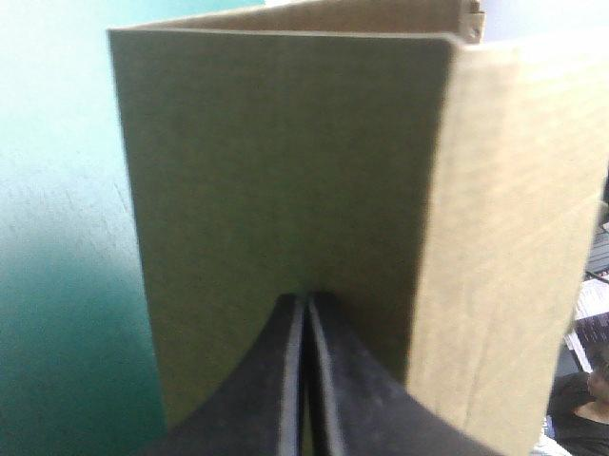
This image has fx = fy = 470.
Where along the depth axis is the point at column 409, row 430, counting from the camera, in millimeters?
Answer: 63 millimeters.
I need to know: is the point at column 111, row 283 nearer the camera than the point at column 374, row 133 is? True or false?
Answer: False.
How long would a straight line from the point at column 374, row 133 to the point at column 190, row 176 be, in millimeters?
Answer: 65 millimeters.
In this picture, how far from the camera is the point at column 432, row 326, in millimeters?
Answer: 113 millimeters.
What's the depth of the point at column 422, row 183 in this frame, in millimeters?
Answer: 94 millimeters.
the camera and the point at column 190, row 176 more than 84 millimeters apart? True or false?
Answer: True.
